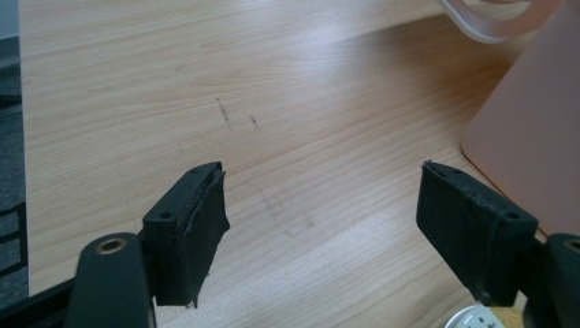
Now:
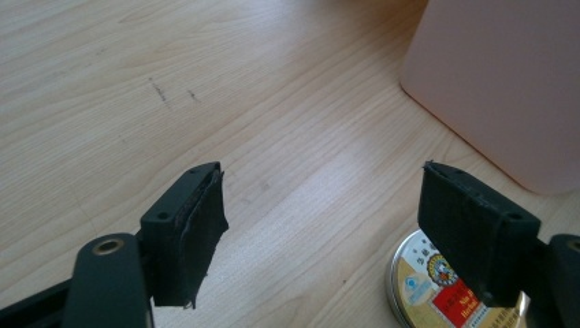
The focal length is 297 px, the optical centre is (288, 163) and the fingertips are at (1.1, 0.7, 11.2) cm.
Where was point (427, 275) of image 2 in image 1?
out of view
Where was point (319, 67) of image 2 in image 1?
[380, 117]
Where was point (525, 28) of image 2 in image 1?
out of view
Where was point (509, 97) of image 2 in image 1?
out of view
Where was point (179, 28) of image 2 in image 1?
[253, 59]
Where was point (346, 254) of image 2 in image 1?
[386, 315]
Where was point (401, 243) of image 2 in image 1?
[451, 317]
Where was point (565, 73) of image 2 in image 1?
out of view
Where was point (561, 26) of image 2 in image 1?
out of view
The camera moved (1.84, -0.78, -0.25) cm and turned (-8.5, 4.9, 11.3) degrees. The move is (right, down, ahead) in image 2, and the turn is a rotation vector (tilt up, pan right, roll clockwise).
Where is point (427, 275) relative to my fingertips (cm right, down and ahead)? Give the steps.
Match in image 1: out of view, so can't triangulate
Estimated depth ≈ 16.1 cm
Right of the camera = (x − centre x) × depth ÷ focal length = (427 − 288) × 16.1 ÷ 297 = 7.5 cm
Down from the camera = (y − centre y) × depth ÷ focal length = (275 − 163) × 16.1 ÷ 297 = 6.1 cm
From the fingertips = (right, down, depth) − fingertips = (7.5, 6.1, 16.1) − (1.1, 0.7, 11.2) = (6.4, 5.4, 4.9) cm
Between the fingers? no
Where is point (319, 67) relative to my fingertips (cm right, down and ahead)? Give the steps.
Match in image 1: (380, 117)
Lens distortion: small
Corrected for the turn = (380, 117) rotated by (8.5, -4.9, -11.3) degrees = (341, 57)
Parallax in x = 341 − 319 = 22 px
Pixels from centre = 341 − 288 = 53 px
Depth = (focal length × move right − pixels from centre × move ahead) ÷ parallax = (297 × 1.84 − 53 × (-0.25)) ÷ 22 = (546.48 − (-13.25)) ÷ 22 = 559.73 ÷ 22 = 25.4 cm
Right of the camera = (x − centre x) × depth ÷ focal length = (319 − 288) × 25.4 ÷ 297 = 2.7 cm
Down from the camera = (y − centre y) × depth ÷ focal length = (67 − 163) × 25.4 ÷ 297 = -8.2 cm
From the fingertips = (right, down, depth) − fingertips = (2.7, -8.2, 25.4) − (1.1, 0.7, 11.2) = (1.6, -8.9, 14.2) cm
Between the fingers? no
